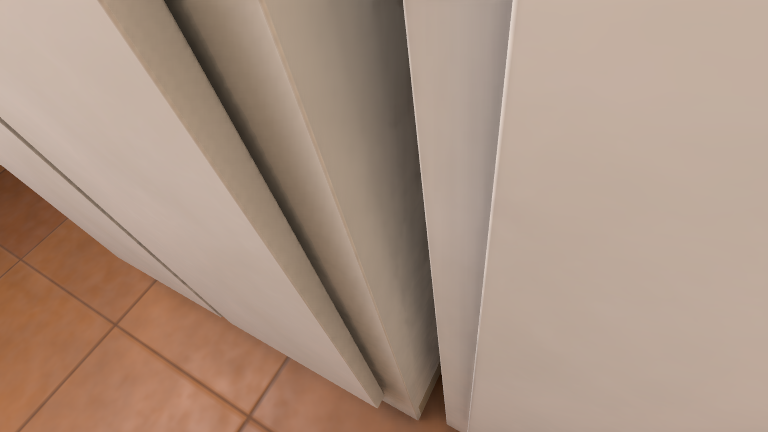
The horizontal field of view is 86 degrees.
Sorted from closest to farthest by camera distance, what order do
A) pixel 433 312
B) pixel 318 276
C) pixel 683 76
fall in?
pixel 683 76
pixel 318 276
pixel 433 312

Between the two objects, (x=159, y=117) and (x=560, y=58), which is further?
(x=159, y=117)

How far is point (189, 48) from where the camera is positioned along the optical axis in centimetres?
19.4

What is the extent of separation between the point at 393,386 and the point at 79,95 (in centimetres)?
56.3

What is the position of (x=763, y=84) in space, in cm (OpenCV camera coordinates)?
(8.1, -2.8, 8.8)

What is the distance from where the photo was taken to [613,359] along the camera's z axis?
211mm

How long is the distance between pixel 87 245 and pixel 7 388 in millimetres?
393

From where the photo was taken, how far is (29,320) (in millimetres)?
1070

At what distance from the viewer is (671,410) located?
0.222m

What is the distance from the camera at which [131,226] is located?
20.82 inches

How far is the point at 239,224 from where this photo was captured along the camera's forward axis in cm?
28.7

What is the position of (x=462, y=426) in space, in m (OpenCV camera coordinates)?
(0.138, 0.370, 0.728)

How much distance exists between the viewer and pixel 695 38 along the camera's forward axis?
0.088 metres

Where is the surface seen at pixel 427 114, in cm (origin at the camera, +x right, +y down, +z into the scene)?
(2.0, -4.7, 19.0)

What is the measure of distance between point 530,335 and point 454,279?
3.06 inches

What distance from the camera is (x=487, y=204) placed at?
219 mm

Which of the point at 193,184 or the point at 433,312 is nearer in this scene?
the point at 193,184

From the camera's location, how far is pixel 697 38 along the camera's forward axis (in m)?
0.088

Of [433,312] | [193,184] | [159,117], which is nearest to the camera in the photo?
[159,117]

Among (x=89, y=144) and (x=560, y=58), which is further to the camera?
(x=89, y=144)

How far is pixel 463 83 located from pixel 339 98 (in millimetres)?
82

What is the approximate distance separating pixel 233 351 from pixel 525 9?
3.238 ft

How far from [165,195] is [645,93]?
32.6 centimetres
